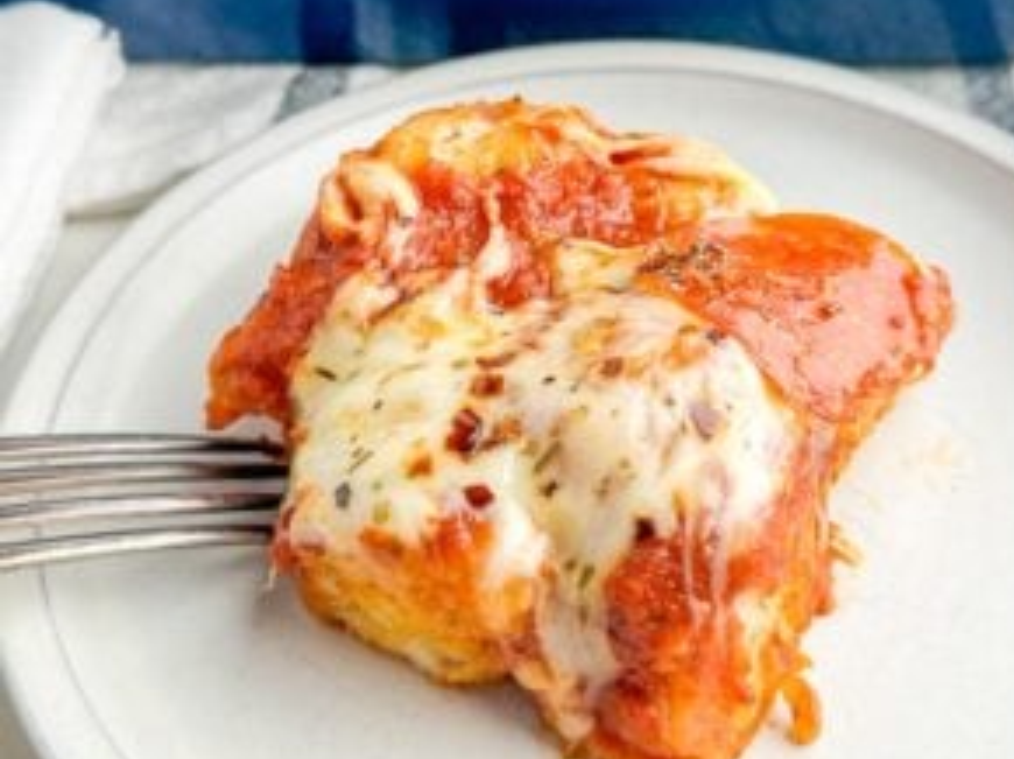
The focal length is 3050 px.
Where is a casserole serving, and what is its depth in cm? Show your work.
Location: (578, 421)
Endpoints: (347, 155), (816, 729)
Span in pixels = √((816 − 347)² + (729 − 155)²) = 741 px
True span ≈ 10.6 cm
Distance = focal length × true span / span in pixels = 3050 × 10.6 / 741 = 43.6 cm
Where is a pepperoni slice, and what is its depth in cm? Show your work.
Location: (812, 302)
Endpoints: (662, 253), (935, 344)
Span in pixels = √((935 − 662)² + (344 − 253)²) = 288 px
True span ≈ 4.3 cm
Distance = focal length × true span / span in pixels = 3050 × 4.3 / 288 = 45.5 cm
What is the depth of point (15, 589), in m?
0.443
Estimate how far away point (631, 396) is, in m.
0.428
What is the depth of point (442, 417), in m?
0.434
